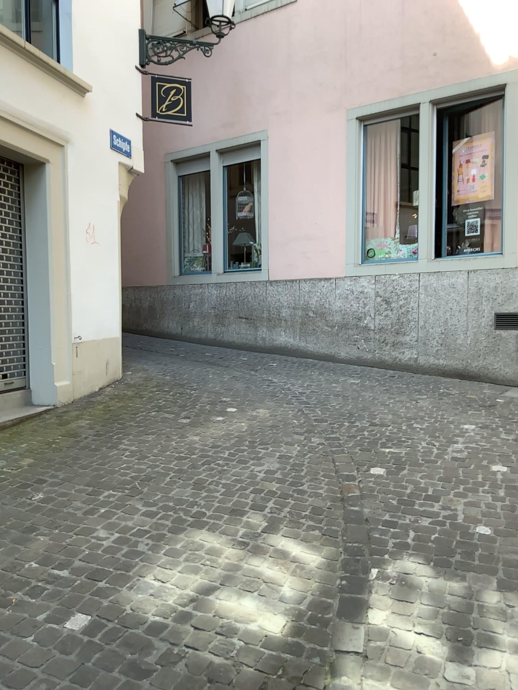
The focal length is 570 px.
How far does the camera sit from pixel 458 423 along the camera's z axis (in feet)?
15.3

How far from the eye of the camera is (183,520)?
3041mm

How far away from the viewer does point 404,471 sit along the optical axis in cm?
370

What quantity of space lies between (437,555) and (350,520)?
515mm

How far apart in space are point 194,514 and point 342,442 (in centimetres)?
156

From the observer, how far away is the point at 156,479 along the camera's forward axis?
359 cm

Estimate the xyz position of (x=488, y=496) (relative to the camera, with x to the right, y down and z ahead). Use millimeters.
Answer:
(1309, 878, 3279)

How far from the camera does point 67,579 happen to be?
247 cm

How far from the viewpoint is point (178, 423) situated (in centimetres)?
475

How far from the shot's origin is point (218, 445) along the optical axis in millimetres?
4238

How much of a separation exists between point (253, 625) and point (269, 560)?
47 cm

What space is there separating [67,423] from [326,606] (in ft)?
10.2

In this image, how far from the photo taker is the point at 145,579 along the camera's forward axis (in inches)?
97.4

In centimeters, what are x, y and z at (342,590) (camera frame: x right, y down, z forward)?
(35, 104, 241)

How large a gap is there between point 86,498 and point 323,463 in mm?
1553

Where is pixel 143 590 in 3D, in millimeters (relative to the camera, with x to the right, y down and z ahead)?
(-491, 1037, 2395)

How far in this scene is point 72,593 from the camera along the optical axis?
237 cm
